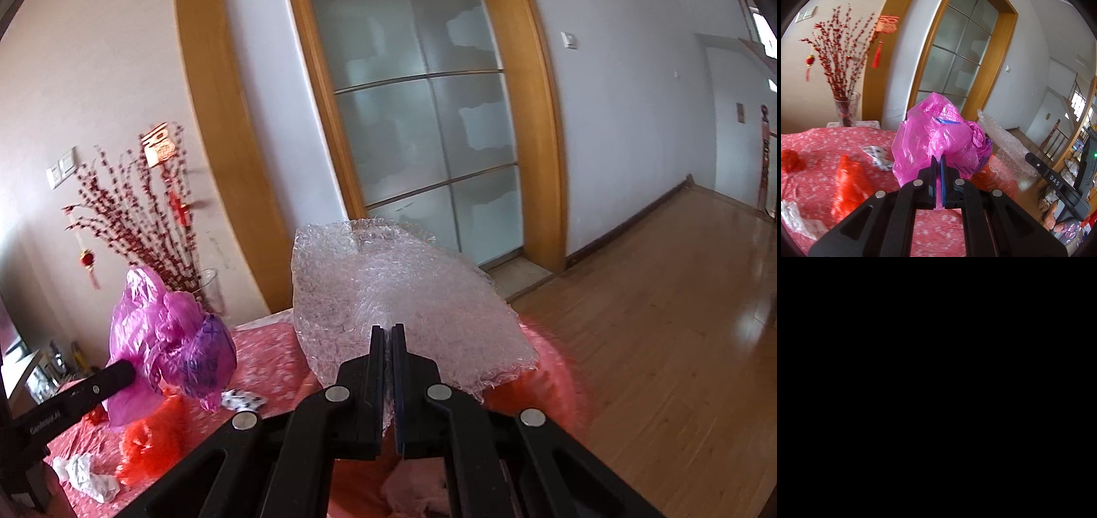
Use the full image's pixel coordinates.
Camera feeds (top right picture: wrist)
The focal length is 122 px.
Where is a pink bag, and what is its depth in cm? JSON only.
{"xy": [937, 136], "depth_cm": 12.4}
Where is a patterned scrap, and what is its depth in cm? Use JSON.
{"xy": [878, 156], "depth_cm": 25.6}
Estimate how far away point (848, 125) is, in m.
0.468
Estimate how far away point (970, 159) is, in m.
0.129
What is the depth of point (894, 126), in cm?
99.3
